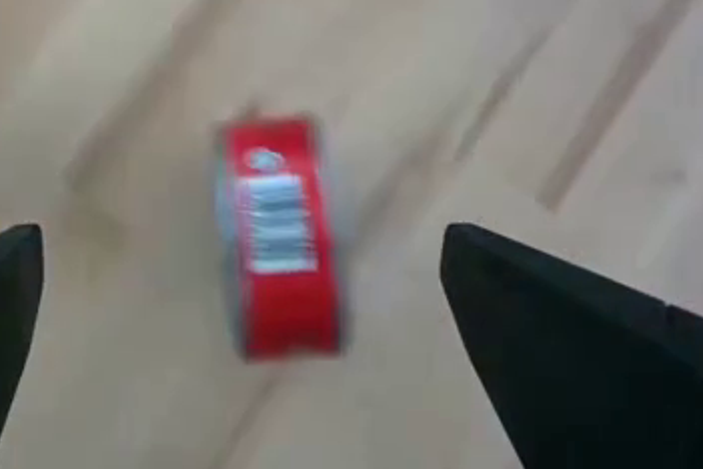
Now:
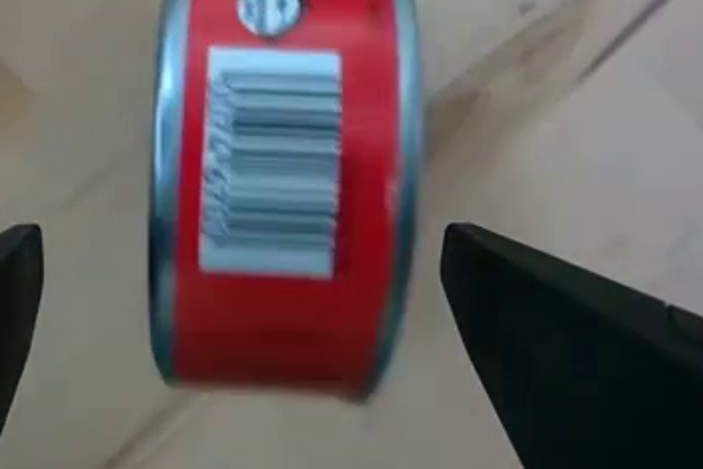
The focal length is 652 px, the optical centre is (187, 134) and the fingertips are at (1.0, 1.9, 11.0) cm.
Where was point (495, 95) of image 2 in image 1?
[403, 189]
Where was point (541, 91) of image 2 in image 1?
[431, 182]
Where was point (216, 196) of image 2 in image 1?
[257, 240]
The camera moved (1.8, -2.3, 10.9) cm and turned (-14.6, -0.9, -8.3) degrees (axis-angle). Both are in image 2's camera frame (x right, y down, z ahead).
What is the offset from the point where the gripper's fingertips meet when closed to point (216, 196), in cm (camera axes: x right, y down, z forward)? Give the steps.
Same point in image 1: (257, 240)
Lens distortion: small
Corrected for the turn = (257, 240) rotated by (14.6, 0.9, 8.3) degrees = (263, 83)
Shift in y = 83 - 196 = -113 px
Pixels from centre = 83 - 134 = -51 px
Depth = (focal length * move down - pixels from centre * move ahead) / shift = (652 * (-2.3) - (-51) * 10.9) / (-113) = (-1499.6 - (-555.9)) / (-113) = -943.7 / (-113) = 8.4 cm
Right of the camera = (x - centre x) * depth / focal length = (216 - 187) * 8.4 / 652 = 0.4 cm
Down from the camera = (y - centre y) * depth / focal length = (196 - 134) * 8.4 / 652 = 0.8 cm
From the fingertips = (right, down, depth) - fingertips = (0.4, 0.8, 8.4) - (1.0, 1.9, 11.0) = (-0.6, -1.1, -2.6) cm
Would closing now pinch that exact spot? no
